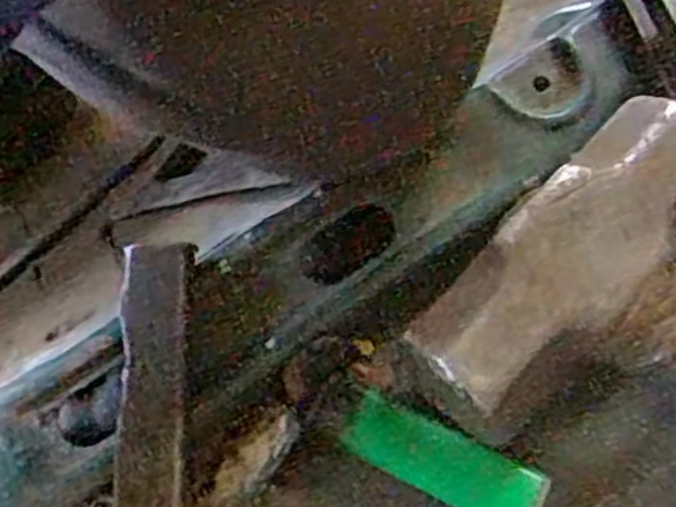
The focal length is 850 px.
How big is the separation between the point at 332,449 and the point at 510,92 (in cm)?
15.0

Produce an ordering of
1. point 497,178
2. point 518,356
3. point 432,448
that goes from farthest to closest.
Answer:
point 497,178 → point 432,448 → point 518,356

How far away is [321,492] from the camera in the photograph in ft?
0.96

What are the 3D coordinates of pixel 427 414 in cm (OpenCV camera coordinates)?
(3.0, 5.4, 29.2)

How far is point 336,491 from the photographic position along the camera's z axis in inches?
11.53

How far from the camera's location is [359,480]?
293 millimetres

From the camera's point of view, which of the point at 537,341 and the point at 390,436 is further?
the point at 390,436

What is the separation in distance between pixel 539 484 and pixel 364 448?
57 millimetres

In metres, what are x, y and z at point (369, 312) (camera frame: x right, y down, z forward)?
(0.011, 0.020, 0.301)

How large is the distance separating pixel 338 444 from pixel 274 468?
0.02m

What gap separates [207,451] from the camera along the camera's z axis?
0.970ft

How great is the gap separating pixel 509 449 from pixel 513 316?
0.152 feet

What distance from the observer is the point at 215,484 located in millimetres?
295

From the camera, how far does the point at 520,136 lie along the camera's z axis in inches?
12.72

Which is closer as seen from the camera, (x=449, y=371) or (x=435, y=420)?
(x=449, y=371)

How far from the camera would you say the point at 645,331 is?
27.5 cm

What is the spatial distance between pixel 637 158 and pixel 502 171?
5.2 cm

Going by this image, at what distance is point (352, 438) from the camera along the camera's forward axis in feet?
0.97

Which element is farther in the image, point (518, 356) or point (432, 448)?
point (432, 448)

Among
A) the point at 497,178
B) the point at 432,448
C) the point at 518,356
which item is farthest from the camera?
the point at 497,178

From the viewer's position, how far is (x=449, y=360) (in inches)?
10.40

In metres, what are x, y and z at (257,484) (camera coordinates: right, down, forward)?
(-0.028, 0.078, 0.295)

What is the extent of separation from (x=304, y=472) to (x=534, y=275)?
0.336ft
